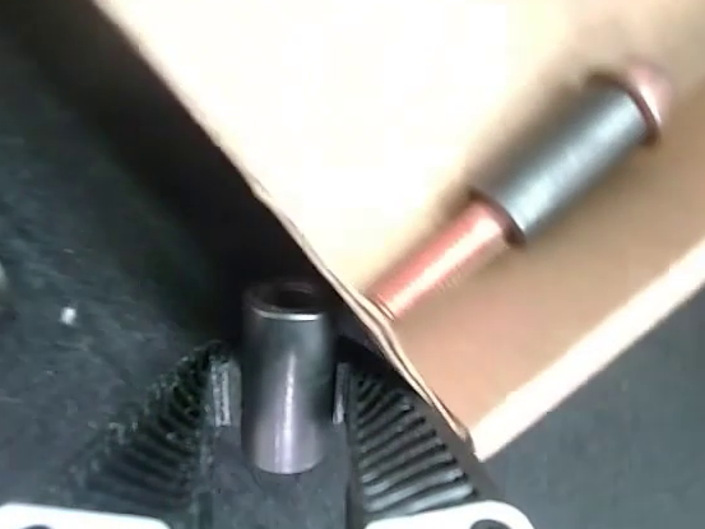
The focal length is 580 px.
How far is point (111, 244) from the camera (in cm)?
12.5
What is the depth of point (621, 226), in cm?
11.9
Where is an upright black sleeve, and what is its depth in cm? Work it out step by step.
Location: (288, 333)
Opposite edges: (289, 281), (289, 473)
Span in pixels = 473 - 281 = 192 px
Actual span ≈ 4.0 cm
Depth = focal length * actual span / span in pixels = 580 * 4.0 / 192 = 12.1 cm
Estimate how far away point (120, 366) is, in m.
0.13
